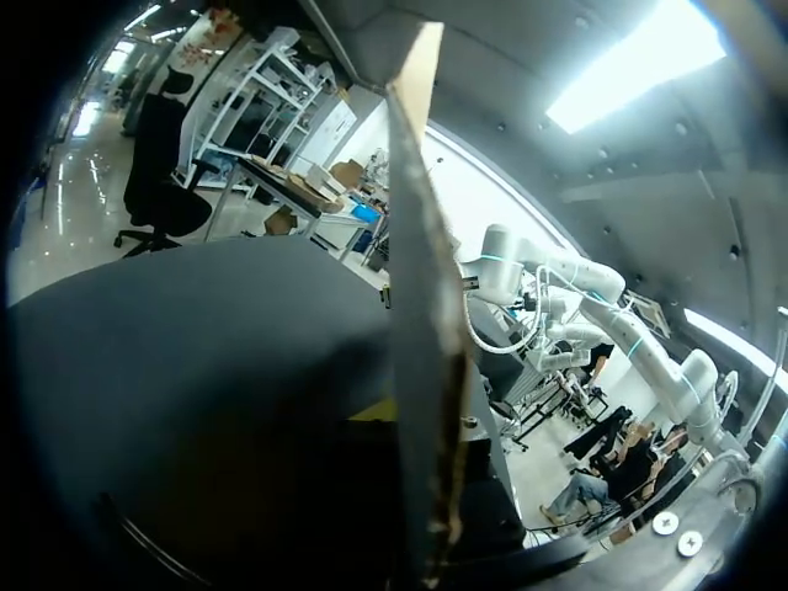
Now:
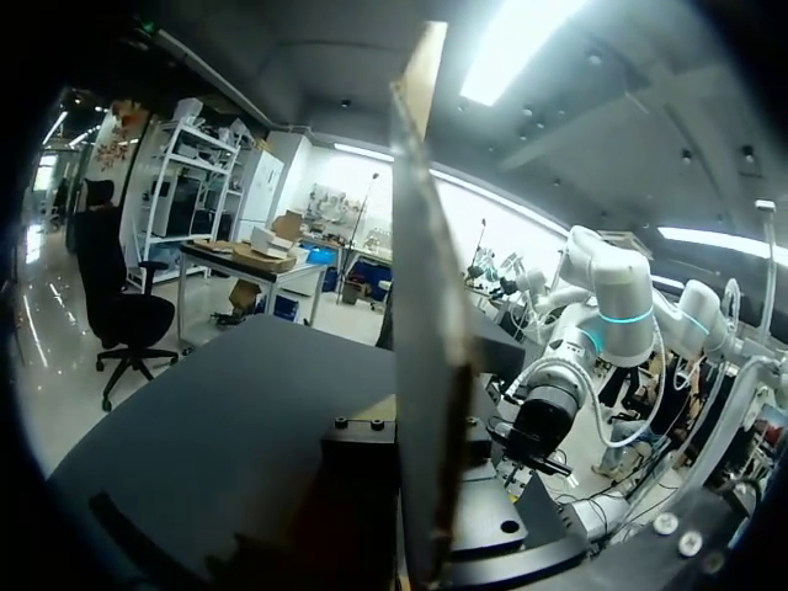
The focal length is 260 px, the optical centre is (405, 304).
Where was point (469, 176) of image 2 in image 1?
[527, 193]
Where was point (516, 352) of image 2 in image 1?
[515, 366]
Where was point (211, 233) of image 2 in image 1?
[266, 158]
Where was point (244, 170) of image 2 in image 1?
[317, 111]
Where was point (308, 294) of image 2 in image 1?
[338, 247]
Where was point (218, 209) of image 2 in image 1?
[281, 139]
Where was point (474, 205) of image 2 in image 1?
[522, 221]
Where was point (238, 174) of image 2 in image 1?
[311, 113]
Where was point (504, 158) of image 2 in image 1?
[565, 188]
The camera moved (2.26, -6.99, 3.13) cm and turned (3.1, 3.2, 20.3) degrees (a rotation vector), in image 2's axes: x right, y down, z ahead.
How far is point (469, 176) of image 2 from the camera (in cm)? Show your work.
Same point in image 1: (527, 193)
Lens distortion: too large to triangulate
Depth by eye ≈ 410.6 cm
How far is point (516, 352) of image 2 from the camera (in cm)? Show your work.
Same point in image 1: (515, 366)
Lens distortion: too large to triangulate
Depth by eye ≈ 126.6 cm
